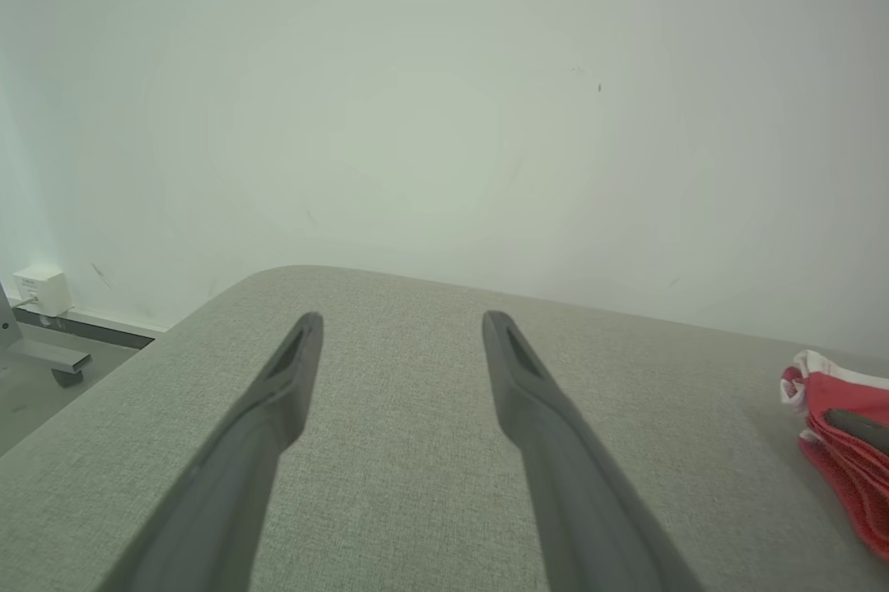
Give me the width of the small white wall box, please.
[a] 50 millimetres [b] 219 millimetres [c] 104 millimetres
[c]
Estimate how far from the lens the small white wall box is.
[a] 826 millimetres [b] 1295 millimetres [c] 2029 millimetres [d] 3180 millimetres
[a]
